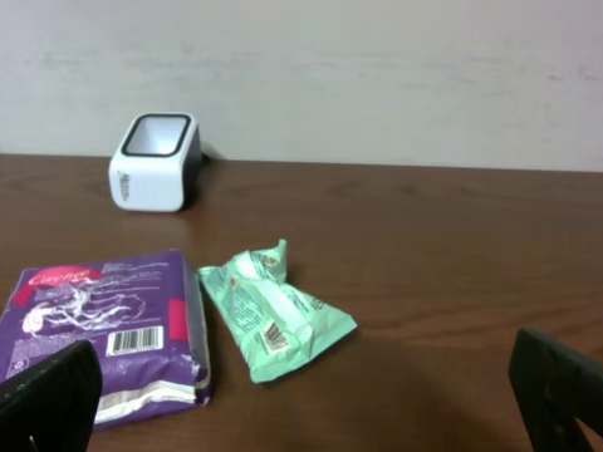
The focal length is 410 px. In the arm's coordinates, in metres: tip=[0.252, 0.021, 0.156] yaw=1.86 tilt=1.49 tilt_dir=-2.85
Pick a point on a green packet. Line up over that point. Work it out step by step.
Green packet: pixel (284, 325)
Where the gripper would land: below the picture
Error right in the picture ≈ -0.012 m
Error up in the picture ≈ 0.149 m
Picture right, in the arm's axes = (cos(yaw), sin(yaw)) = (cos(1.86), sin(1.86)) = (-0.285, 0.958)
Picture up, in the arm's axes = (-sin(yaw), cos(yaw)) = (-0.958, -0.285)
Move = error right × picture right + error up × picture up = -0.012 × (-0.285, 0.958) + 0.149 × (-0.958, -0.285) = (-0.139, -0.054) m
Goal = tip + move = (0.252, 0.021) + (-0.139, -0.054) = (0.113, -0.033) m
Distance to move = √((-0.139)² + (-0.054)²) = 0.149 m
Lined up before moving (within 0.02 m)? 0.149 ≥ 0.02, so no
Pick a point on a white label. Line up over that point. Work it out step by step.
White label: pixel (133, 340)
Where the gripper would land: below the picture
Error right in the picture ≈ -0.099 m
Error up in the picture ≈ 0.111 m
Picture right, in the arm's axes = (cos(yaw), sin(yaw)) = (cos(1.86), sin(1.86)) = (-0.285, 0.958)
Picture up, in the arm's axes = (-sin(yaw), cos(yaw)) = (-0.958, -0.285)
Move = error right × picture right + error up × picture up = -0.099 × (-0.285, 0.958) + 0.111 × (-0.958, -0.285) = (-0.078, -0.126) m
Goal = tip + move = (0.252, 0.021) + (-0.078, -0.126) = (0.174, -0.105) m
Distance to move = √((-0.078)² + (-0.126)²) = 0.148 m
Lined up before moving (within 0.02 m)? 0.148 ≥ 0.02, so no
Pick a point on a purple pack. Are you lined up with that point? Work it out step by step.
Purple pack: pixel (122, 303)
Where the gripper would land: below the picture
Error right in the picture ≈ -0.118 m
Error up in the picture ≈ 0.140 m
Picture right, in the arm's axes = (cos(yaw), sin(yaw)) = (cos(1.86), sin(1.86)) = (-0.285, 0.958)
Picture up, in the arm's axes = (-sin(yaw), cos(yaw)) = (-0.958, -0.285)
Move = error right × picture right + error up × picture up = -0.118 × (-0.285, 0.958) + 0.140 × (-0.958, -0.285) = (-0.100, -0.153) m
Goal = tip + move = (0.252, 0.021) + (-0.100, -0.153) = (0.152, -0.132) m
Distance to move = √((-0.100)² + (-0.153)²) = 0.183 m
Lined up (within 0.02 m)? 0.183 ≥ 0.02, so no
